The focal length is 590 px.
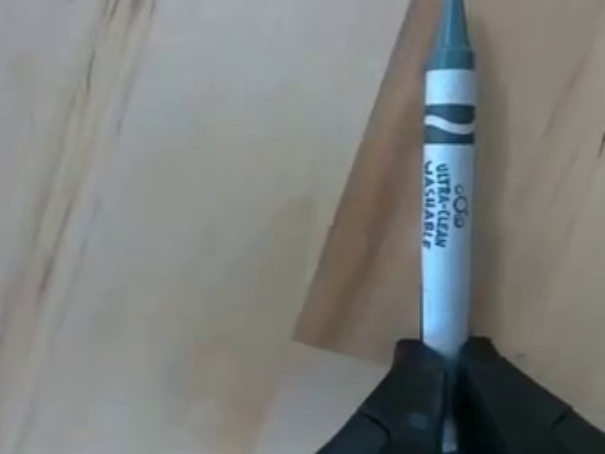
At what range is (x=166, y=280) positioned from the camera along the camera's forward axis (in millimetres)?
80

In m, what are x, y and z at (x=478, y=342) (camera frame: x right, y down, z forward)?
(0.027, 0.018, 0.088)

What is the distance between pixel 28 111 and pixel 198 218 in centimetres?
2.3

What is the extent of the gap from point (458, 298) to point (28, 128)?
0.058 metres

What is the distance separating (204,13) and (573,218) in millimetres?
55

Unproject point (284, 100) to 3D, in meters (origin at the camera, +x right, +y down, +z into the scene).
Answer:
(-0.002, -0.016, 0.078)

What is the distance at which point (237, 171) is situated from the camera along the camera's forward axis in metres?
0.078

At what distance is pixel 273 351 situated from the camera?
0.260 ft

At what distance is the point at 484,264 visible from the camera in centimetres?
8.0

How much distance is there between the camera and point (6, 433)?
0.269ft

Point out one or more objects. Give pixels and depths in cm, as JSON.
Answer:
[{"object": "bench", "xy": [82, 207], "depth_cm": 7.9}, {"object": "crayon", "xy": [442, 207], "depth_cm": 7.7}]

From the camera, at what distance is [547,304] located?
0.263ft

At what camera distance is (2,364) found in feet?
0.265

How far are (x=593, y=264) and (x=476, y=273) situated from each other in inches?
0.69

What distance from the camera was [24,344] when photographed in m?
0.081
